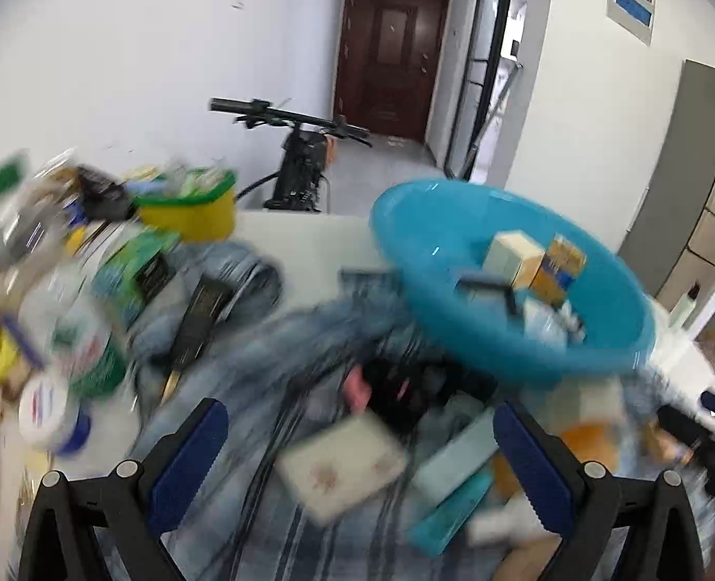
Which is further into the scene, point (575, 292) or point (300, 466)?
Answer:
Point (575, 292)
What's the range from the camera to point (178, 508)?
Answer:
0.060 m
Report the depth value at point (189, 208).
Answer:
0.345 m
What's the length of the vector from point (189, 298) to point (300, 466)?
Answer:
0.194 m
How do point (189, 298) and point (222, 201) compare, which is closer to the camera?
Answer:
Point (189, 298)
how far is point (222, 201) from point (575, 292) in real life
Answer:
0.485 m
